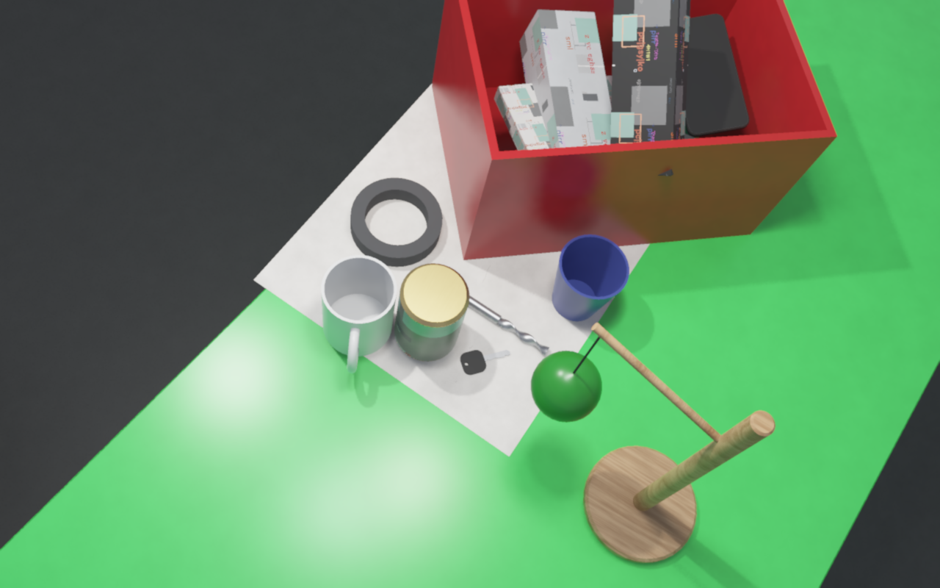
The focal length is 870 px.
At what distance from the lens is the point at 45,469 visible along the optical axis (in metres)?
1.78

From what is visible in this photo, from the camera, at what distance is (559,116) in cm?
97.0

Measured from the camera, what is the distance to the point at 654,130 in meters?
0.94

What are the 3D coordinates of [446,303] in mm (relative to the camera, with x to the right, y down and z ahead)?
(-25, 10, 911)

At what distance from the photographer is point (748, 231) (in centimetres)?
112.2

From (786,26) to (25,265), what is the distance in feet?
5.51

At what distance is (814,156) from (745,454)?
345 mm

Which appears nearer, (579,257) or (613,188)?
(613,188)

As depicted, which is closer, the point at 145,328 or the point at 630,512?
the point at 630,512

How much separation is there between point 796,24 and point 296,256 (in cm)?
82.3

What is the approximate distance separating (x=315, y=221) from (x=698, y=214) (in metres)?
0.46

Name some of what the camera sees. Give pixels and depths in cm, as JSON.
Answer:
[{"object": "can", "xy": [430, 311], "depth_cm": 90.5}]

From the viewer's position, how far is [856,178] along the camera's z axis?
1.19 meters

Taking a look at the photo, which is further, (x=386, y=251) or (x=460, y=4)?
(x=386, y=251)

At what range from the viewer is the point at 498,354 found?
3.318 feet

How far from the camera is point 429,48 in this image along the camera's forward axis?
236.4cm

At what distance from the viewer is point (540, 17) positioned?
100.0 centimetres

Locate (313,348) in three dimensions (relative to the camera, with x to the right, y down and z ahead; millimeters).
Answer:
(-176, 62, 987)
